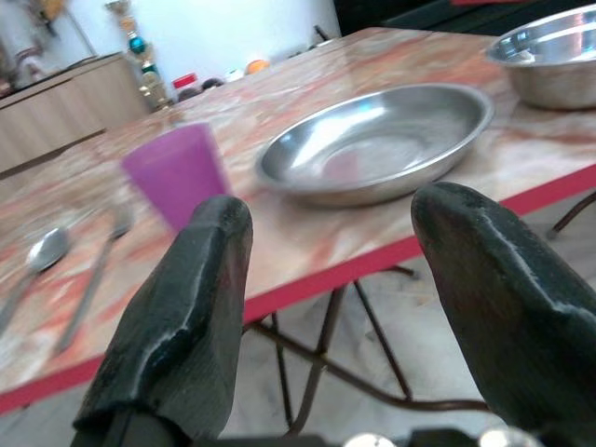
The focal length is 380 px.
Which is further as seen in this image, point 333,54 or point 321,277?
point 333,54

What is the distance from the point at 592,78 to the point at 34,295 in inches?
18.02

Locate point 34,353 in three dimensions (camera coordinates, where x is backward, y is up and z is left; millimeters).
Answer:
(-246, -89, 173)

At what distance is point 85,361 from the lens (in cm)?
22.9

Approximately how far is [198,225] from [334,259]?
15.7 cm

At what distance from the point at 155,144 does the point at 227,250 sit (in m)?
0.256

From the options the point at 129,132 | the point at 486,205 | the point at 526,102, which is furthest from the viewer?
the point at 129,132

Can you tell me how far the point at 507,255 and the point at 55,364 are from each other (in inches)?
10.39

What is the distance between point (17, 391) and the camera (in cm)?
23.0

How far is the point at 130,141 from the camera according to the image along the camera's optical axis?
73.1cm

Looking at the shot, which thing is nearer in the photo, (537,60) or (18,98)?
(537,60)

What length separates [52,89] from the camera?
1.002 m

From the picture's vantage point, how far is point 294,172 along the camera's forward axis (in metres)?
0.340

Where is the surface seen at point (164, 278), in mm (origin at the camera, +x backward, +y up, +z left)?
(-63, -10, 22)

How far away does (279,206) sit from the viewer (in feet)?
1.001

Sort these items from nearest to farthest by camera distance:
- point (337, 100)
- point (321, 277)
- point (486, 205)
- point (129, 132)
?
point (486, 205) < point (321, 277) < point (337, 100) < point (129, 132)

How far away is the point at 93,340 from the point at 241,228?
205mm

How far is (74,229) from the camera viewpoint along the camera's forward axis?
417mm

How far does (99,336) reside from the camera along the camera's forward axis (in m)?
0.239

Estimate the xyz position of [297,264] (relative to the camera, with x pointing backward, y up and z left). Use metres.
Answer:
(-0.234, -0.029, 0.000)

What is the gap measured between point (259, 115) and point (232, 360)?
0.554m

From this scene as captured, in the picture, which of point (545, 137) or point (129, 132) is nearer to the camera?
point (545, 137)

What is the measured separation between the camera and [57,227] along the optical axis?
438 millimetres
